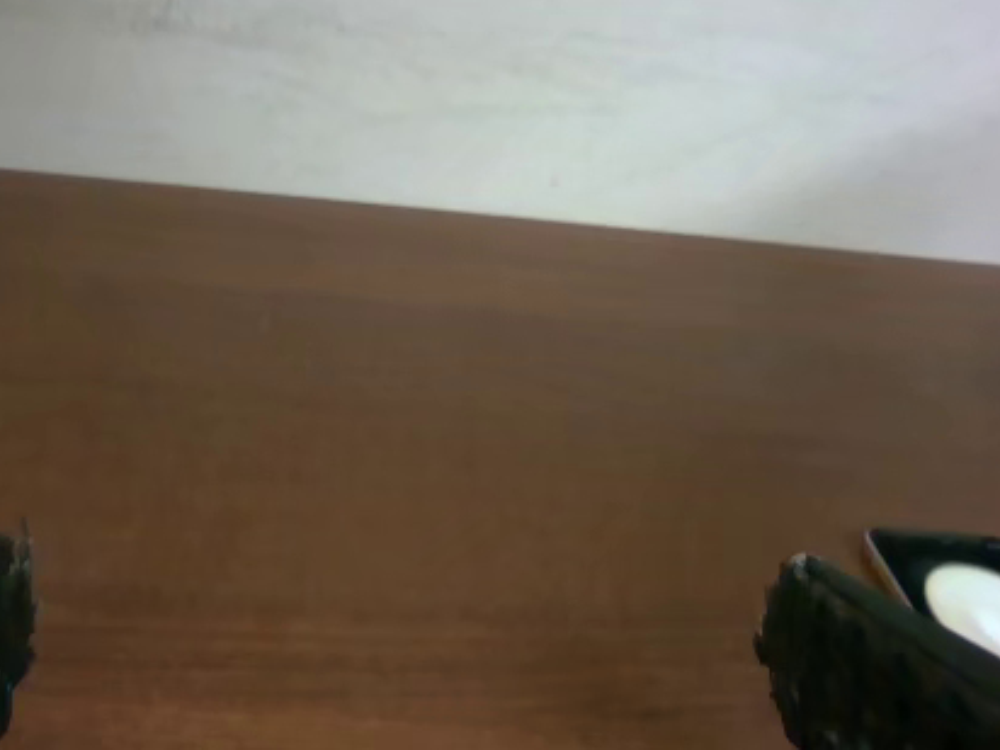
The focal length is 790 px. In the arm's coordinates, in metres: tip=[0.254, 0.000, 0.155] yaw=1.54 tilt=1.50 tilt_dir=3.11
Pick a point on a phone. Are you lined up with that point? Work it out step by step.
Phone: at (964, 578)
Going straight down, the gripper lands: below the image
Gap right in the image ~ 0.255 m
Gap up in the image ~ 0.171 m
Image right, in the arm's axes = (cos(yaw), sin(yaw)) = (cos(1.54), sin(1.54)) = (0.031, 1.000)
Image up, in the arm's axes = (-sin(yaw), cos(yaw)) = (-1.000, 0.031)
Move = gap right * image right + gap up * image up = 0.255 * (0.031, 1.000) + 0.171 * (-1.000, 0.031) = (-0.163, 0.260) m
Target = tip + move = (0.254, 0.000) + (-0.163, 0.260) = (0.091, 0.260) m
Distance to move = sqrt((-0.163)**2 + 0.260**2) = 0.307 m
Lined up (within 0.02 m)? 0.307 >= 0.02, so no
